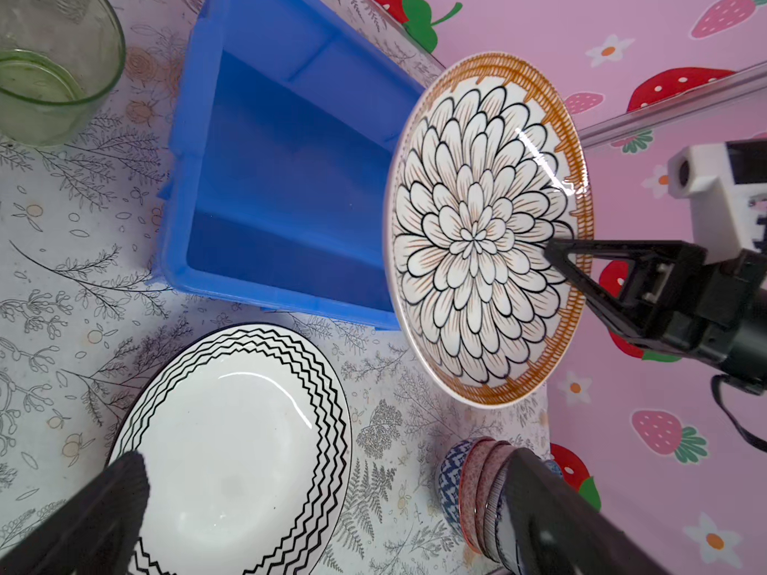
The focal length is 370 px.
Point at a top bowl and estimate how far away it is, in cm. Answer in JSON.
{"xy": [486, 190], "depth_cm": 26.7}
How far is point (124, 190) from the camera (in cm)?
29.2
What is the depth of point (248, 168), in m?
0.348
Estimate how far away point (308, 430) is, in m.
0.359
